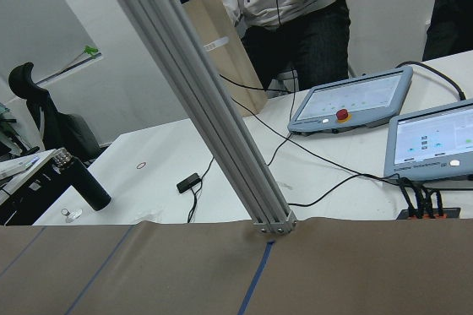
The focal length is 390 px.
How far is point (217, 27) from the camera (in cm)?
115.4
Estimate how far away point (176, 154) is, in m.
1.37
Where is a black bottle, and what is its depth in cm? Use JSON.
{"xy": [72, 168], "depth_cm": 122.2}
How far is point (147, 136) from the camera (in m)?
1.66
